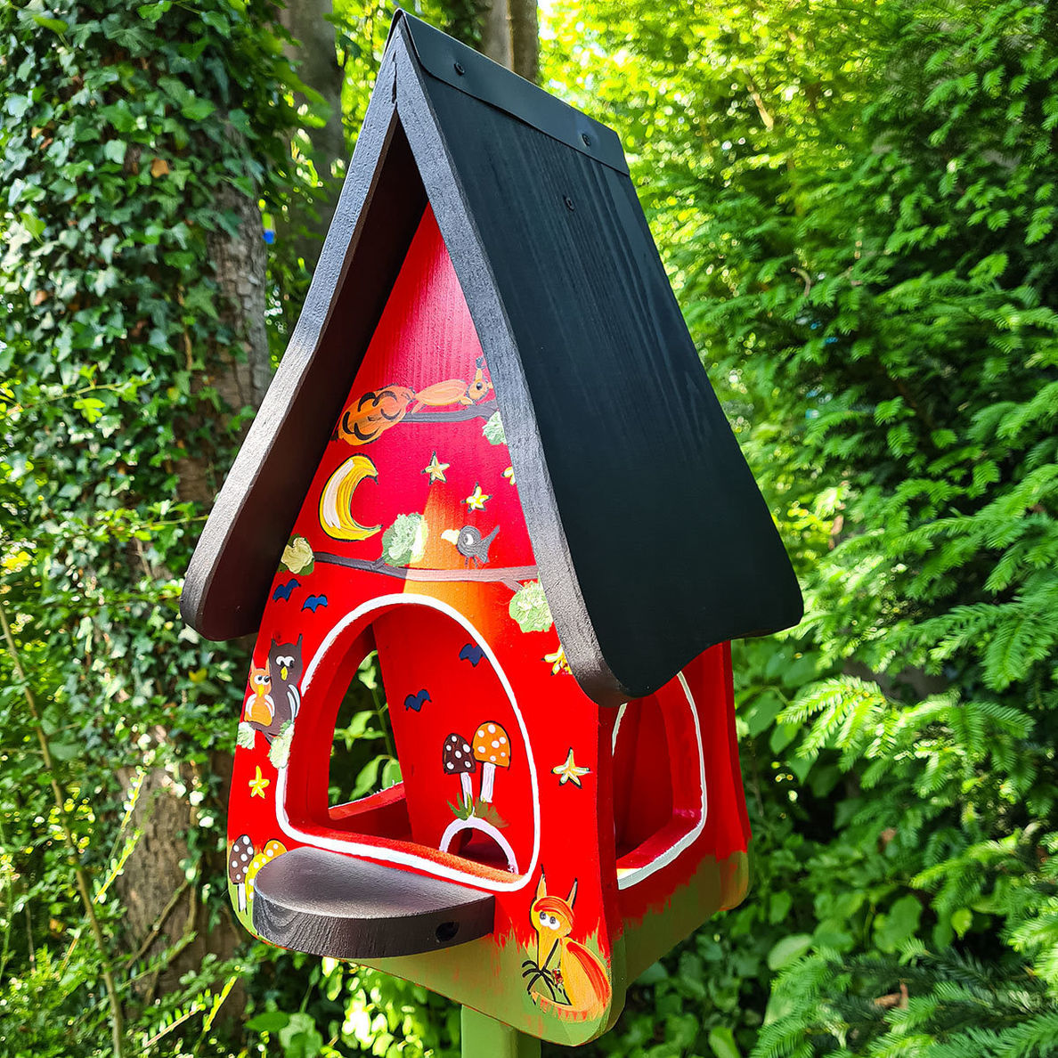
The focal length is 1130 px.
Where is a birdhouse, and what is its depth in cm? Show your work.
Location: (494, 569)
Edge pixels: (472, 51), (509, 1021)
Apparent span = sqrt((509 - 472)**2 + (1021 - 51)**2) = 971 px
Actual span ~ 42.8 cm
Distance = focal length * actual span / apparent span = 1130 * 42.8 / 971 = 49.8 cm
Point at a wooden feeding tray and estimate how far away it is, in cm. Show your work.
Location: (362, 907)
Edge pixels: (256, 896), (491, 919)
Apparent span = sqrt((491 - 256)**2 + (919 - 896)**2) = 236 px
Actual span ~ 9.6 cm
Distance = focal length * actual span / apparent span = 1130 * 9.6 / 236 = 46.0 cm
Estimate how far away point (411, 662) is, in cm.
55.7
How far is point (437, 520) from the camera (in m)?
0.491
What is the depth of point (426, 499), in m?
0.496
